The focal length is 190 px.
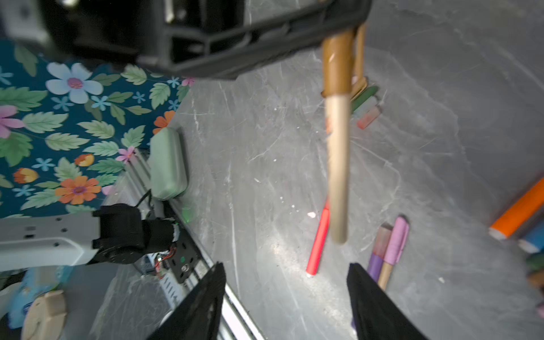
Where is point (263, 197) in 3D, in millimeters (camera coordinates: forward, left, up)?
(364, 40, -60)

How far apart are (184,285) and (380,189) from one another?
41.0cm

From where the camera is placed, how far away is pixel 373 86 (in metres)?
0.314

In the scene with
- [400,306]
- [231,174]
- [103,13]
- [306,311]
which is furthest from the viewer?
[231,174]

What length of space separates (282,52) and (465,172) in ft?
0.952

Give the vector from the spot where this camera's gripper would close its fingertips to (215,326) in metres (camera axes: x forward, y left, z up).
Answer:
(-0.011, 0.029, -0.016)

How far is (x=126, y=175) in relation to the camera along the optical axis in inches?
22.74

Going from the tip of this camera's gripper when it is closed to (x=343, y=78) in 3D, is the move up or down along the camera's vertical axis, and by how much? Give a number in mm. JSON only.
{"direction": "up", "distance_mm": 86}

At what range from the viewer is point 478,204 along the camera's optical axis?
0.235 m

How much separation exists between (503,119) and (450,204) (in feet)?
0.399

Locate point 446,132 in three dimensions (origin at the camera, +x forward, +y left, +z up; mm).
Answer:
(265, -225, 41)

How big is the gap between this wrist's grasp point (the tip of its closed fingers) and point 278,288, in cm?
26.0

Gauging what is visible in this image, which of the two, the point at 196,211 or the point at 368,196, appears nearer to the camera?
the point at 368,196

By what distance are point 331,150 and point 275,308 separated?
31.0 centimetres

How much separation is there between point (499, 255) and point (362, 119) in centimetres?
22.4

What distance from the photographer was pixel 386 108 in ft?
1.004

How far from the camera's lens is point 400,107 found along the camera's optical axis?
0.978 ft

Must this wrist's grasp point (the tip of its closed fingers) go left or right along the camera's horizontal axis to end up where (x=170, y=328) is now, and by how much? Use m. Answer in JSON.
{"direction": "left", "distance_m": 0.034}

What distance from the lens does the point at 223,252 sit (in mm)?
374

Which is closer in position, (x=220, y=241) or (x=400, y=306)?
(x=400, y=306)

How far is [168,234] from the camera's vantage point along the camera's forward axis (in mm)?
403

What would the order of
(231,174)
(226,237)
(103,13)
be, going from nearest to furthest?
(103,13)
(226,237)
(231,174)

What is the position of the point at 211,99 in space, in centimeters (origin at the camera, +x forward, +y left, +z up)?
(49.7, 19.1, 15.8)

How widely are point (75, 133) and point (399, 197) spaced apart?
73.5cm

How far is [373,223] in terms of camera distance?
0.911ft

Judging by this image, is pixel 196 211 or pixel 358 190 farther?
pixel 196 211

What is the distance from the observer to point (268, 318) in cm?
30.8
